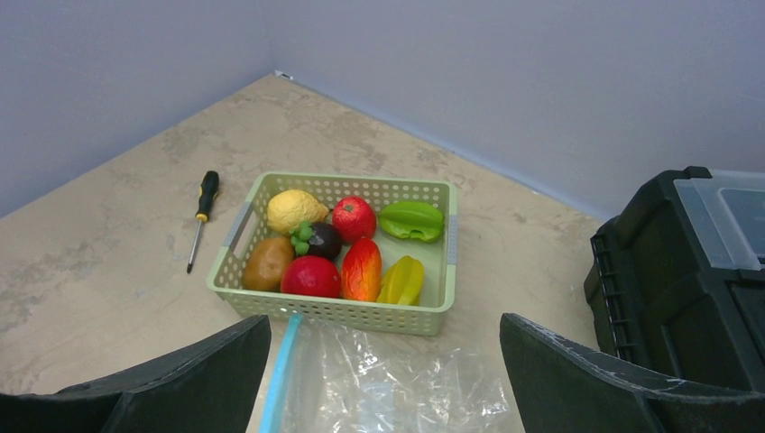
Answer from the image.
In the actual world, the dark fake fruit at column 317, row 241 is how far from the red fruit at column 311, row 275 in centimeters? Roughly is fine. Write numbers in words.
six centimetres
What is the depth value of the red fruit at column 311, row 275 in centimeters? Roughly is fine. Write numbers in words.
forty-eight centimetres
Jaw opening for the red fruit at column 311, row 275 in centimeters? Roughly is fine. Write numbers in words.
seven centimetres
